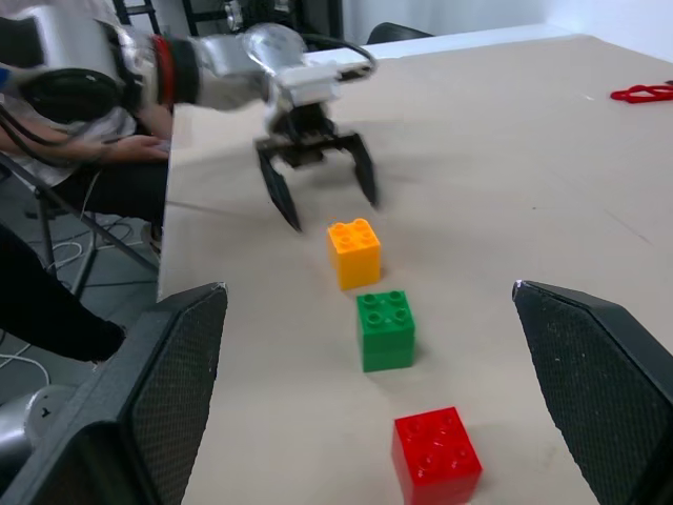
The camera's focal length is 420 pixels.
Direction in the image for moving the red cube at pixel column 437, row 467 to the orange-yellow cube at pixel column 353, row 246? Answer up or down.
up
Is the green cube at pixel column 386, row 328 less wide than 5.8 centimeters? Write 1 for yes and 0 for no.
1
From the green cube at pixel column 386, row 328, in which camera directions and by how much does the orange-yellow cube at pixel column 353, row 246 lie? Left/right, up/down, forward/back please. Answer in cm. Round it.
left by 1; up by 5; forward by 6
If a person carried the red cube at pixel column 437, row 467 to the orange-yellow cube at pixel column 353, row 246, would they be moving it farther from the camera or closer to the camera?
farther
